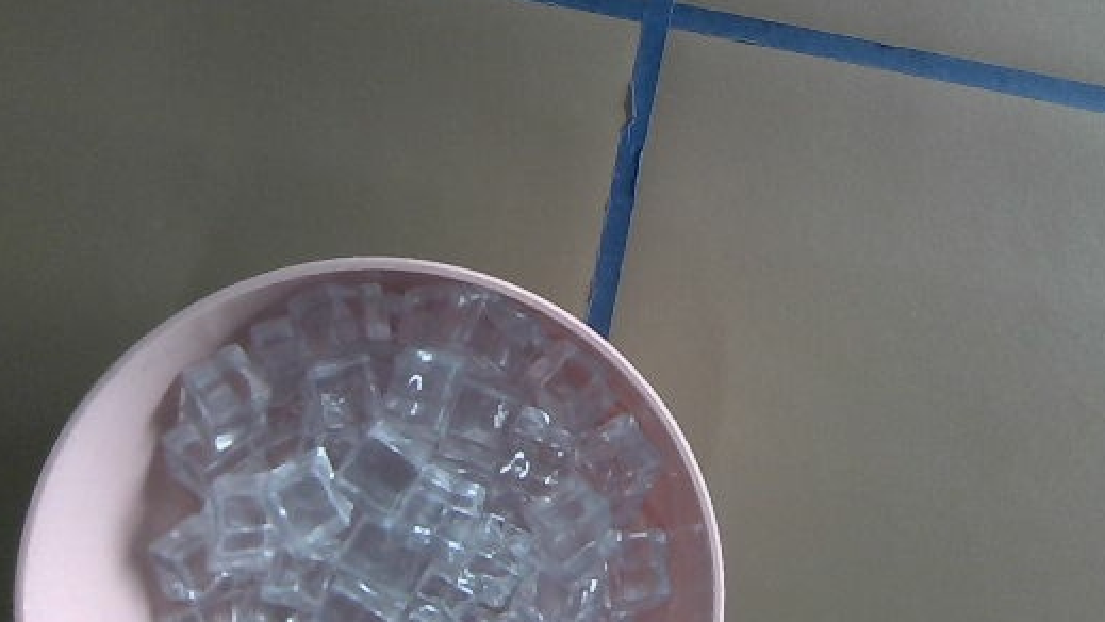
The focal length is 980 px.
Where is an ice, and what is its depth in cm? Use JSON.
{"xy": [177, 554], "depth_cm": 32.2}
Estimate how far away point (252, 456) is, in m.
0.322
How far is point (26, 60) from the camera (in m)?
0.367
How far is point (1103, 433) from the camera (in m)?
0.394
